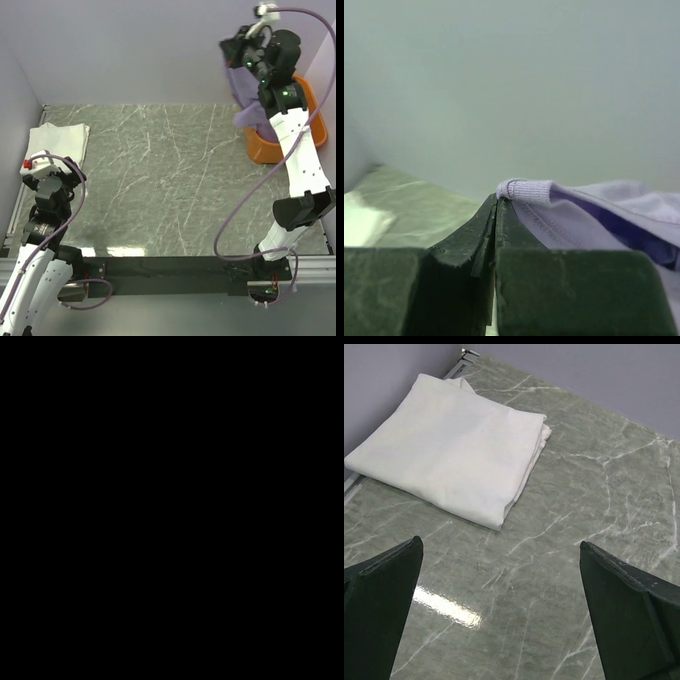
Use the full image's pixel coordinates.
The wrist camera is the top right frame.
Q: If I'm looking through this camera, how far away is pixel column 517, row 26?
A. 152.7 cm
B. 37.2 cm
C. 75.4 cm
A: B
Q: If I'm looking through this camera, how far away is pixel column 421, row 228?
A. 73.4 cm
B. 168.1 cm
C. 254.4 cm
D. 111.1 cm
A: A
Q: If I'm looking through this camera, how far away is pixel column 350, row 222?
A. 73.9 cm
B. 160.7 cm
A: A
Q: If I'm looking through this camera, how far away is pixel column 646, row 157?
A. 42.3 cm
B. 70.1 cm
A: A
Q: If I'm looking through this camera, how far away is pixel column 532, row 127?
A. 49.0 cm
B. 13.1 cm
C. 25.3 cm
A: A
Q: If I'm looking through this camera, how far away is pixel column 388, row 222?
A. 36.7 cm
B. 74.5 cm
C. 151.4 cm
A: B
